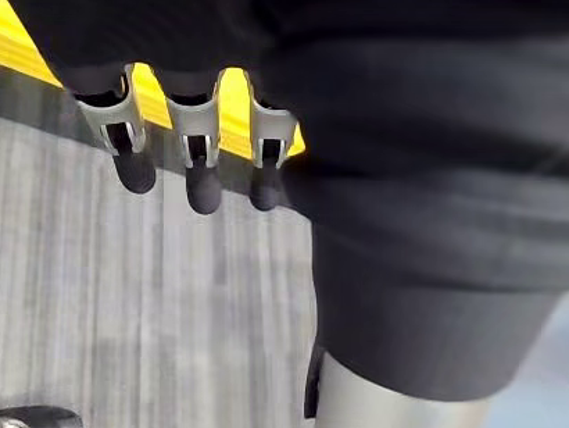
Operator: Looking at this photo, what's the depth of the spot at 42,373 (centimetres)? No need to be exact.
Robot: 52 centimetres.
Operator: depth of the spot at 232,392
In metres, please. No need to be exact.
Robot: Its depth is about 0.66 metres.
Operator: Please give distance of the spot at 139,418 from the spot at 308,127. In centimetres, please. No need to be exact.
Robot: I'd say 62 centimetres.
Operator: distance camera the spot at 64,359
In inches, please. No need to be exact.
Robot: Roughly 21 inches.
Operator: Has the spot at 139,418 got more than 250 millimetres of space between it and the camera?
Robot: Yes.
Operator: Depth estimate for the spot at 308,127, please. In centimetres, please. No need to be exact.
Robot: I'd estimate 7 centimetres.
